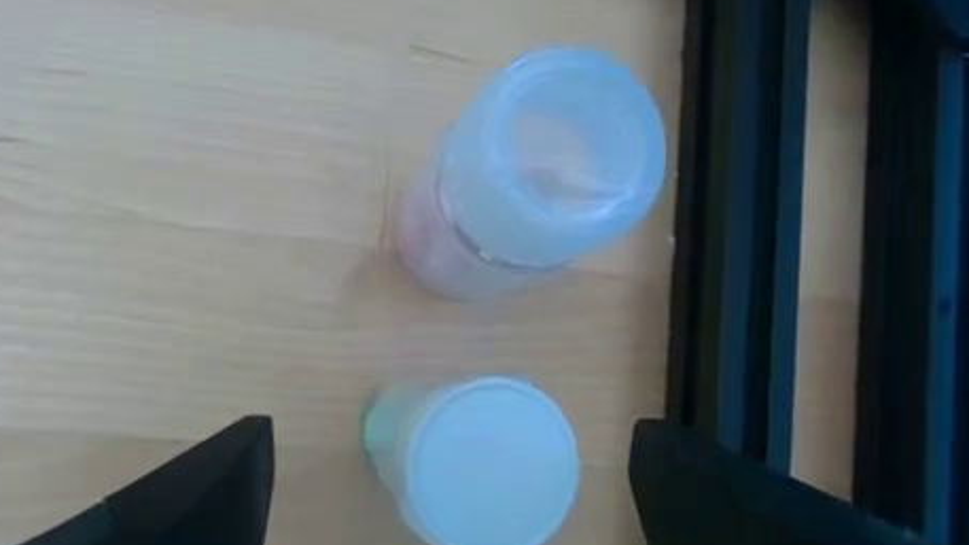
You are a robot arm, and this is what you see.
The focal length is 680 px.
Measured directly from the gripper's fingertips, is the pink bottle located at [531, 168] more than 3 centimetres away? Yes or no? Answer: yes
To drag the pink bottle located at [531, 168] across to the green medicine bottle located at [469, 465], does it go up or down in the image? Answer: down
